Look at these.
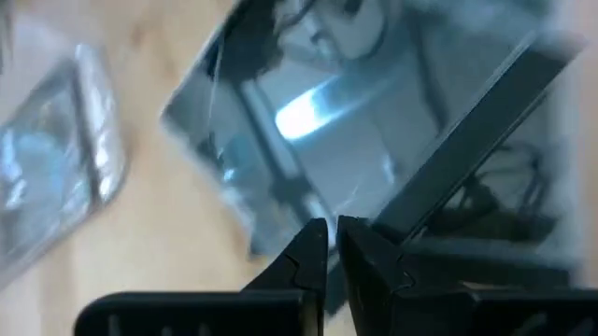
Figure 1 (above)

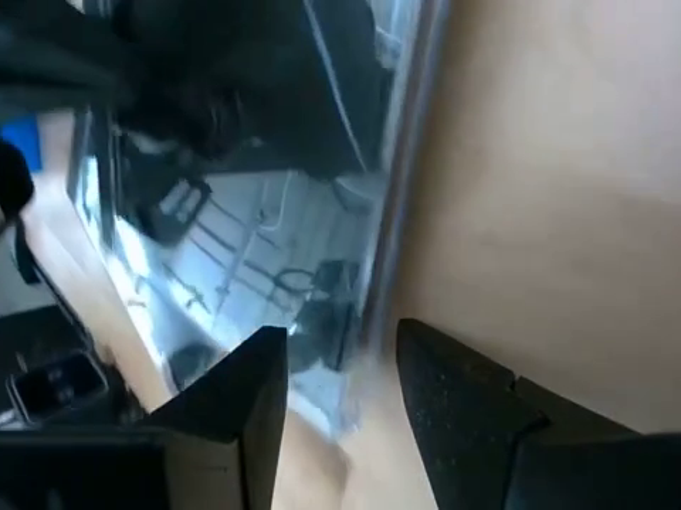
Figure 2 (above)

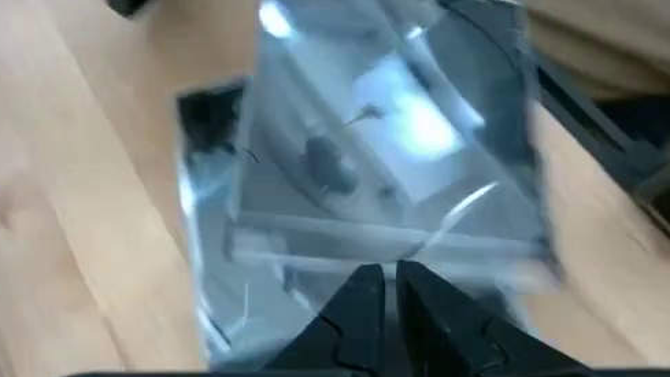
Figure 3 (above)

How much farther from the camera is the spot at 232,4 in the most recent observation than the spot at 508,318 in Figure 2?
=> 6.5 inches
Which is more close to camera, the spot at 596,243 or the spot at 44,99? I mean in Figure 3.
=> the spot at 596,243
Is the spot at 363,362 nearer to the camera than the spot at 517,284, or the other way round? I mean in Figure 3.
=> the spot at 363,362
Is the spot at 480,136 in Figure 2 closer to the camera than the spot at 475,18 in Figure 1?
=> yes
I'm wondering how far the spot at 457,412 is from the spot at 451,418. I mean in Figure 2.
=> roughly 0.1 inches
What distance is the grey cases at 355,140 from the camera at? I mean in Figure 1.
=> roughly 5.3 inches
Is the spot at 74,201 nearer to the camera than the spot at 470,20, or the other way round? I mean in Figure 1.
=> the spot at 470,20
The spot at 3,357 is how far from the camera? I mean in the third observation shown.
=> roughly 8.2 inches
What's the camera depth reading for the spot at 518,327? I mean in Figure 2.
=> roughly 3.4 inches
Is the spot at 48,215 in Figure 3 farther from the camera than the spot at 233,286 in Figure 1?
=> yes
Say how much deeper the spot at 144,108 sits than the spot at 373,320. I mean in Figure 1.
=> roughly 5.4 inches
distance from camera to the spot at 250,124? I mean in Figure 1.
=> roughly 6.4 inches
